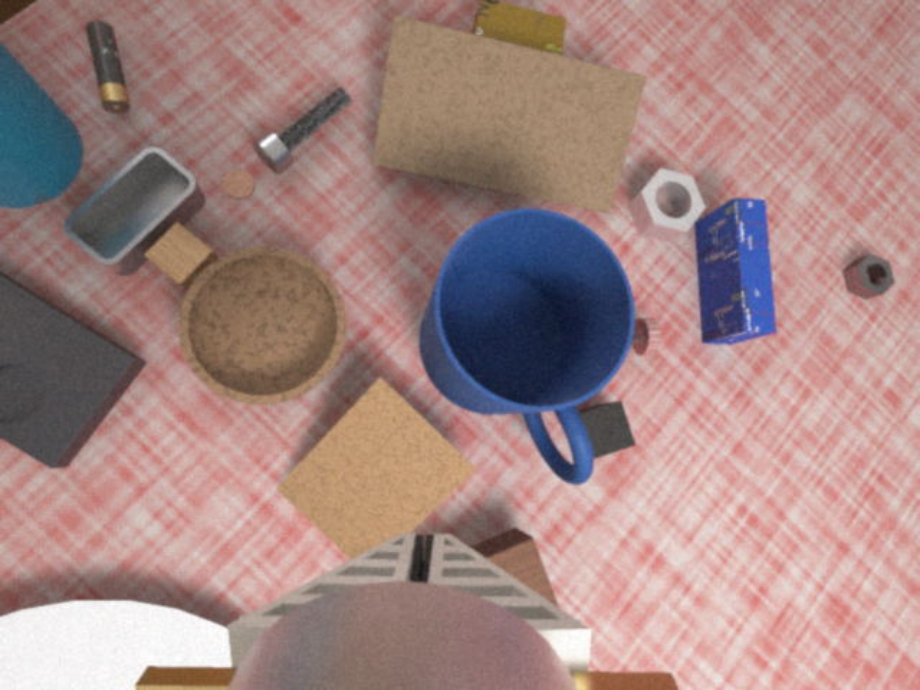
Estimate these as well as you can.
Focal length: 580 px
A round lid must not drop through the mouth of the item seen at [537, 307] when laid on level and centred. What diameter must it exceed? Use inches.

Roughly 3.5 inches

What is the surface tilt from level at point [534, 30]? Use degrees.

Roughly 0°

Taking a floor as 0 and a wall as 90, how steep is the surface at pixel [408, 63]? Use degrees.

Roughly 27°

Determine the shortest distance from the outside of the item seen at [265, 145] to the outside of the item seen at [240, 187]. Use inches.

Roughly 0.4 inches

